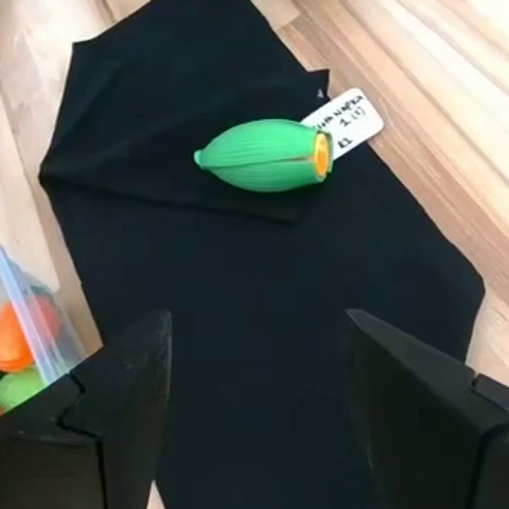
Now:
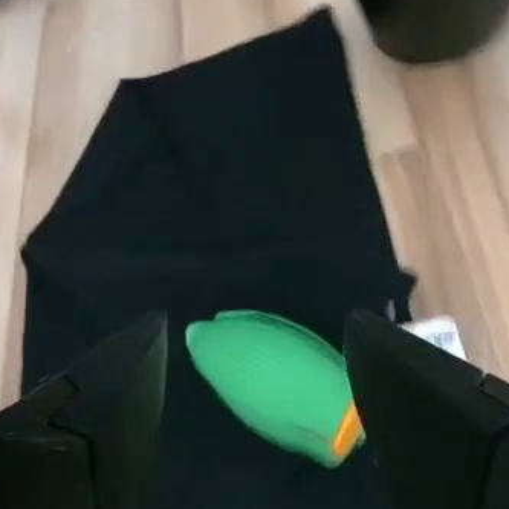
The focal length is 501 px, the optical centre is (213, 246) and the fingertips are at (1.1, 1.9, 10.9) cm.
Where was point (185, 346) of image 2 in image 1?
[195, 163]
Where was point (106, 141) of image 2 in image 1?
[79, 83]
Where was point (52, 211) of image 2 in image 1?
[53, 144]
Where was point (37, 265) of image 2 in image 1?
[55, 179]
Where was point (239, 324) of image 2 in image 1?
[229, 136]
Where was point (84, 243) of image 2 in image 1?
[90, 150]
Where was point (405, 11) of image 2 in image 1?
out of view
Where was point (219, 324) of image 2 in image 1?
[214, 144]
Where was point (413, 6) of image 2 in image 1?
out of view
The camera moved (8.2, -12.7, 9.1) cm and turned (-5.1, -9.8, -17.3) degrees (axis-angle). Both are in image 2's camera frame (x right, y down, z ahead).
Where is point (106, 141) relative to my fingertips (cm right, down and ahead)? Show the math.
Match in image 1: (79, 83)
Lens distortion: small
Without the rotation = (79, 83) rotated by (5.1, 9.8, 17.3) degrees = (225, 16)
Parallax in y = 16 − 141 = -125 px
Pixels from centre = 16 − 246 = -230 px
Depth = (focal length × move down − pixels from centre × move ahead) / parallax = (501 × (-12.7) − (-230) × 9.1) / (-125) = (-6362.7 − (-2093)) / (-125) = -4269.7 / (-125) = 34.2 cm
Right of the camera = (x − centre x) × depth / focal length = (106 − 213) × 34.2 / 501 = -7.3 cm
Down from the camera = (y − centre y) × depth / focal length = (141 − 246) × 34.2 / 501 = -7.2 cm
Offset = (right, down, depth) − fingertips = (-7.3, -7.2, 34.2) − (1.1, 1.9, 10.9) = (-8.4, -9.1, 23.3) cm
Between the fingers? no
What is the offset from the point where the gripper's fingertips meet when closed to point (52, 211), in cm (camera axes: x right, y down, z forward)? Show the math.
Match in image 1: (53, 144)
Lens distortion: small
Without the rotation = (53, 144) rotated by (5.1, 9.8, 17.3) degrees = (183, 71)
Parallax in y = 71 − 211 = -140 px
Pixels from centre = 71 − 246 = -175 px
Depth = (focal length × move down − pixels from centre × move ahead) / parallax = (501 × (-12.7) − (-175) × 9.1) / (-140) = (-6362.7 − (-1592.5)) / (-140) = -4770.2 / (-140) = 34.1 cm
Right of the camera = (x − centre x) × depth / focal length = (52 − 213) × 34.1 / 501 = -11.0 cm
Down from the camera = (y − centre y) × depth / focal length = (211 − 246) × 34.1 / 501 = -2.4 cm
Offset = (right, down, depth) − fingertips = (-11.0, -2.4, 34.1) − (1.1, 1.9, 10.9) = (-12.1, -4.3, 23.2) cm
Between the fingers? no
